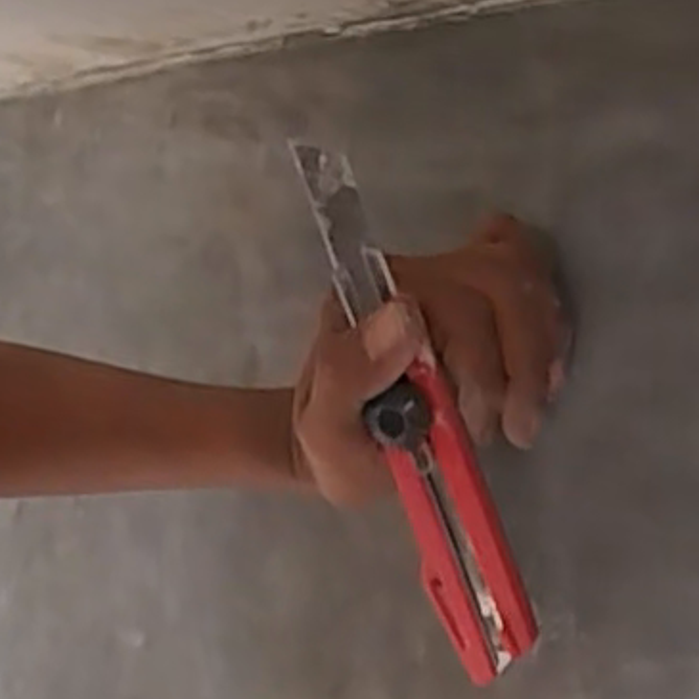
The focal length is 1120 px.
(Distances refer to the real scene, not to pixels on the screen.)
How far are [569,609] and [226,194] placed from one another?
0.302 metres

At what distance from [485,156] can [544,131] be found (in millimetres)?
32

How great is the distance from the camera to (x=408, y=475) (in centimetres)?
36.1

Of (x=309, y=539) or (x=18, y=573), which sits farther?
(x=18, y=573)

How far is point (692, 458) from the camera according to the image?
1.092 ft

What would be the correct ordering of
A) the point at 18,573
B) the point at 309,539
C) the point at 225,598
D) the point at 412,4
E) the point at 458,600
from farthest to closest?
the point at 18,573 → the point at 225,598 → the point at 309,539 → the point at 412,4 → the point at 458,600

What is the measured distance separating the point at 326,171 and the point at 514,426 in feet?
0.323

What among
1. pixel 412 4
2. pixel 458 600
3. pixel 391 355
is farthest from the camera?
pixel 412 4

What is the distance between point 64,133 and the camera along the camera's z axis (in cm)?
79.1

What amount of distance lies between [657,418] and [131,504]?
400mm

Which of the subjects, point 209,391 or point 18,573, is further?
point 18,573

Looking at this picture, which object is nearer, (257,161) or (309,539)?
(309,539)

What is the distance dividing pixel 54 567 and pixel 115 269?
0.218 m

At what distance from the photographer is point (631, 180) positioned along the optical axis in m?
0.360

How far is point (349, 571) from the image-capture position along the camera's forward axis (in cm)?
47.1

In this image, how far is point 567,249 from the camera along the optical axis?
1.250ft

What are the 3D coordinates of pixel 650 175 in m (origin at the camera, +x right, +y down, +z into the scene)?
(0.095, -0.055, 0.354)

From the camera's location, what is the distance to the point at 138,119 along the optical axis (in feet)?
2.178

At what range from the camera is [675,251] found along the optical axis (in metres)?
0.345

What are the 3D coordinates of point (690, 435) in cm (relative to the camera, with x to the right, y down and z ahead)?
(10.1, 2.5, 33.4)

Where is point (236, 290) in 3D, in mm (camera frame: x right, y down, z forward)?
(-58, -31, 574)

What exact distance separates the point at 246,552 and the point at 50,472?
0.119 meters

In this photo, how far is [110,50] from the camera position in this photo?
24.07 inches
